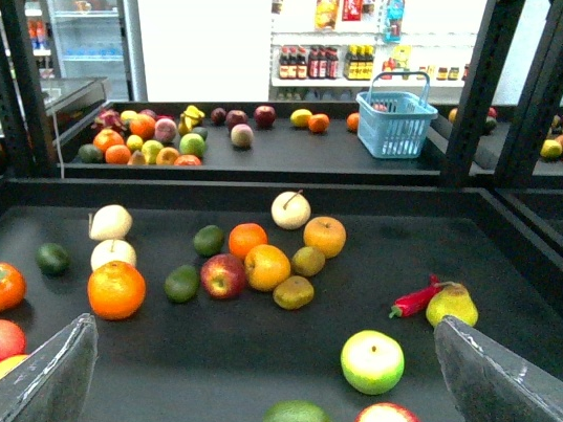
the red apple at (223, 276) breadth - 78 millimetres
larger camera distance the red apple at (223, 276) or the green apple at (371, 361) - the red apple
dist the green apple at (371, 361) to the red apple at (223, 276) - 280 millimetres
